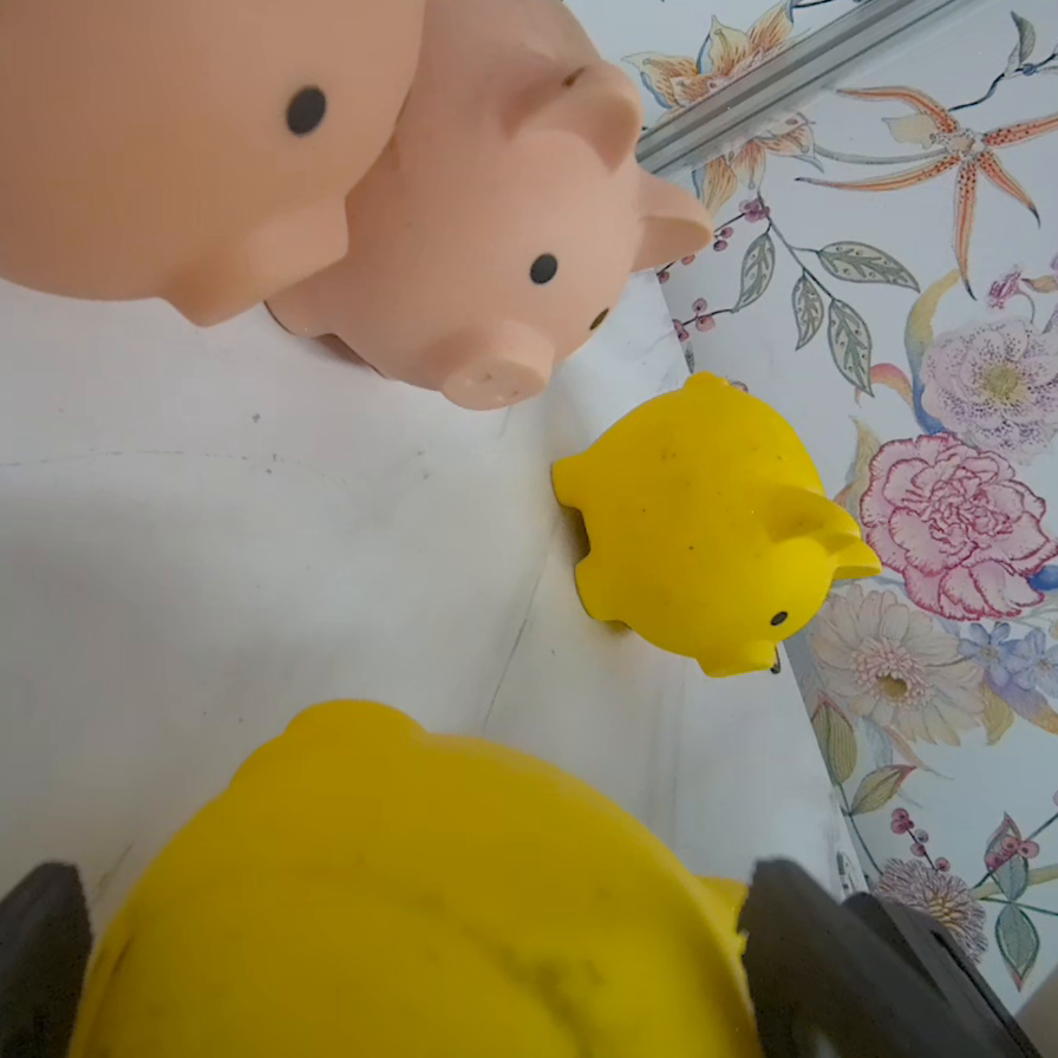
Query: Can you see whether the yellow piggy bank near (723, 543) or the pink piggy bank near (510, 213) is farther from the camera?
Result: The yellow piggy bank.
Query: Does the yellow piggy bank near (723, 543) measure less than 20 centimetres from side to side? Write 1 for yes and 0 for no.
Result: 1
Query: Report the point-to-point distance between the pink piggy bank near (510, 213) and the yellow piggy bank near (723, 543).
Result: 17.5 centimetres.
